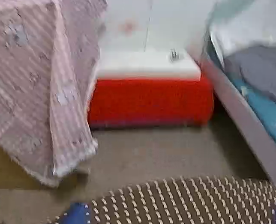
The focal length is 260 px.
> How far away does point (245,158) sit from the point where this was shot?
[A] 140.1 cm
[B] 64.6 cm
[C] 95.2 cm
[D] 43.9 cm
A
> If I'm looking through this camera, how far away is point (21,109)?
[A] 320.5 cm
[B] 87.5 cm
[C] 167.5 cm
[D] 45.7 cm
B
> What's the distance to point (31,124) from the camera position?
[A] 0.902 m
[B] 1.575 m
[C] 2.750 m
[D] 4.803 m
A
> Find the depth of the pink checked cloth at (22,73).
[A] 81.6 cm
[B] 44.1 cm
A
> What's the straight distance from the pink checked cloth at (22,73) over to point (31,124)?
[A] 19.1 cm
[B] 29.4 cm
A
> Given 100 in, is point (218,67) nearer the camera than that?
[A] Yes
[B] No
A
